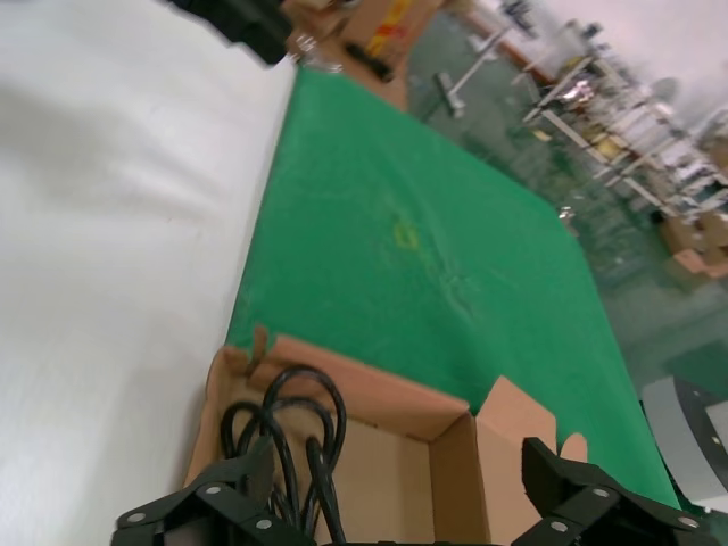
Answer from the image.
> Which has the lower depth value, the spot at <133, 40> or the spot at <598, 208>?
the spot at <133, 40>
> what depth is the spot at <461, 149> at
0.8 m
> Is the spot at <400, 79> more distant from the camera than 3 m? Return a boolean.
false
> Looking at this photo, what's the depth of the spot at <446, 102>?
3.3 m
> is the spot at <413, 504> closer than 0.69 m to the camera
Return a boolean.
true
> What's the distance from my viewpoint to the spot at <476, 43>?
4.5 m
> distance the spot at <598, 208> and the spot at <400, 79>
2.8 m
